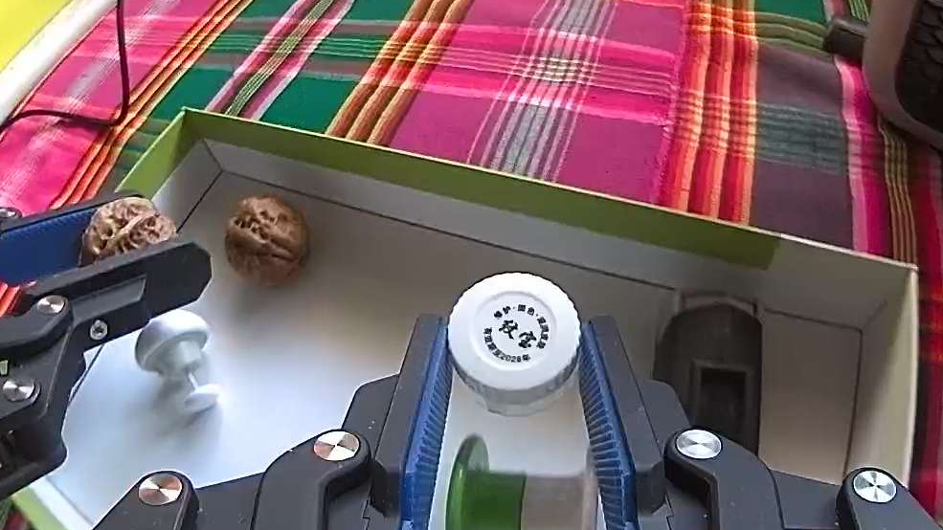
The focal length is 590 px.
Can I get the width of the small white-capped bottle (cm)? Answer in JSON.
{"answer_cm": 2.8}
